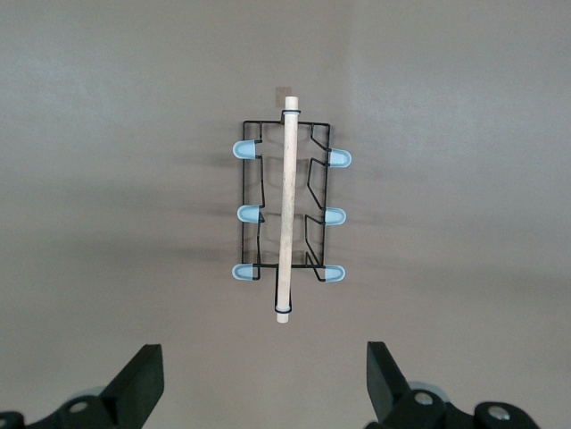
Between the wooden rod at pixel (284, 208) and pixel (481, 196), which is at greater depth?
pixel (481, 196)
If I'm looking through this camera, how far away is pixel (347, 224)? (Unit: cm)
55.8 cm
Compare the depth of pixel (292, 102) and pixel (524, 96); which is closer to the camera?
pixel (292, 102)
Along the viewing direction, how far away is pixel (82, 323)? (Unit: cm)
57.9 cm
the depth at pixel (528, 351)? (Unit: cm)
61.0 cm
